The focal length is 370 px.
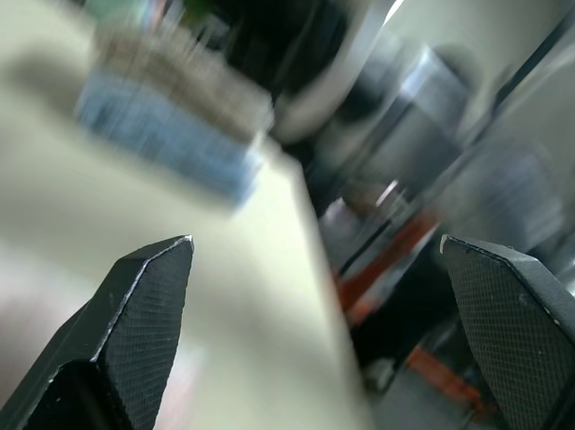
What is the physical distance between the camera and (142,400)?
0.214 feet

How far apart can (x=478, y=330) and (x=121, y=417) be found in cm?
7.5

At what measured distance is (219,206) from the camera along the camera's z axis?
0.371 metres

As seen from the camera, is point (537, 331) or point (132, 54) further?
point (132, 54)

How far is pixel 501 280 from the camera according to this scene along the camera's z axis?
2.98 inches

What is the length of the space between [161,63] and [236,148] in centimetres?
9.4

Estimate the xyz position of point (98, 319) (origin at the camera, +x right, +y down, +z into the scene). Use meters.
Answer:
(-0.031, 0.017, 0.060)

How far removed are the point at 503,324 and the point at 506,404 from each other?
15 millimetres

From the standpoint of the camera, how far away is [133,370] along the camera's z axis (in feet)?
0.208

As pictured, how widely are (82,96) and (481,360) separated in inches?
11.96

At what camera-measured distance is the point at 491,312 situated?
0.257ft

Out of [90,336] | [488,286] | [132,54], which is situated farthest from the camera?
[132,54]

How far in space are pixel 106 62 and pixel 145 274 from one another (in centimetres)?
26.1

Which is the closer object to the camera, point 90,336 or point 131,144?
point 90,336

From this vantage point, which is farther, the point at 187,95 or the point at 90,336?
the point at 187,95

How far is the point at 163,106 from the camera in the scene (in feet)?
0.991

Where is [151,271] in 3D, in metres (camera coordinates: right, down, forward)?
(-0.027, 0.011, 0.074)

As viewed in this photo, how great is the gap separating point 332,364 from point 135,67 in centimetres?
27.3

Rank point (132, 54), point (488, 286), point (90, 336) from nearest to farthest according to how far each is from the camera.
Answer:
point (90, 336) < point (488, 286) < point (132, 54)

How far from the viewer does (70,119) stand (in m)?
0.319

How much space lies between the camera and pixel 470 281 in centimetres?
8.8

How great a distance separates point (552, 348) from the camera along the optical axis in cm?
6.1

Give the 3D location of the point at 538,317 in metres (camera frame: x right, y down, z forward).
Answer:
(0.044, 0.018, 0.065)
